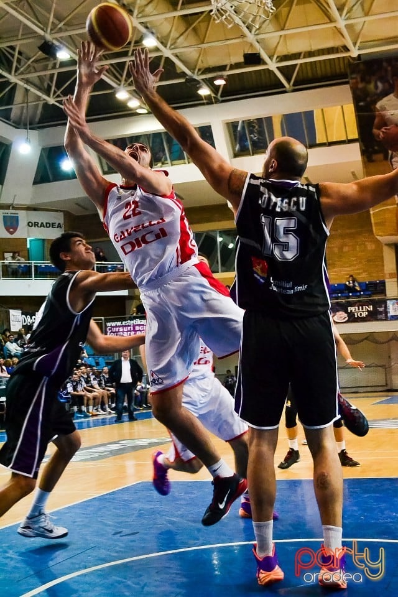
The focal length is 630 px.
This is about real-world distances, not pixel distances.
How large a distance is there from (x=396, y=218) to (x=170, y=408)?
872 inches

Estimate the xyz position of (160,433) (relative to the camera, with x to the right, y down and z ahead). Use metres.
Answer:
(-0.79, 2.76, 12.90)

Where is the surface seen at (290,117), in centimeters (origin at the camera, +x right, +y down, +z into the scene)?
(372, -733, 2569)

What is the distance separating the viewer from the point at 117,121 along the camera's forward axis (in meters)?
27.1

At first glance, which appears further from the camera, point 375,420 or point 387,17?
point 387,17

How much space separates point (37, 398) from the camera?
4219 mm

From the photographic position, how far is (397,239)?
26.8m

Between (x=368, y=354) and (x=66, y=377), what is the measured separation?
24.0m

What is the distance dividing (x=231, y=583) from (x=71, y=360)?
1.86 metres

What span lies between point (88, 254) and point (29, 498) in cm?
302

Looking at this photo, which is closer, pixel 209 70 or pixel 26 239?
pixel 209 70

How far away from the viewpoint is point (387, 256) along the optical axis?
2866cm

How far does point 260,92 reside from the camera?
2583cm

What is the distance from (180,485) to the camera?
20.8ft

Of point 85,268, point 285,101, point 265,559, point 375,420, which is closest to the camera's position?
point 265,559

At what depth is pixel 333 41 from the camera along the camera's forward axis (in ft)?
69.4

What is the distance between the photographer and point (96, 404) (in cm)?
2022

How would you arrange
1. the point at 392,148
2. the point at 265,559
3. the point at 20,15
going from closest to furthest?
the point at 265,559, the point at 392,148, the point at 20,15

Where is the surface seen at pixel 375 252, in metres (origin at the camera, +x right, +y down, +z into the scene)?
(8.16, -2.11, 29.30)

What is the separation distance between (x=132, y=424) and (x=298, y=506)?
11.3 m

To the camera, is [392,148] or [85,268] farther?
[85,268]

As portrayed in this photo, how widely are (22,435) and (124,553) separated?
0.99 metres

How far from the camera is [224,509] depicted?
3990mm
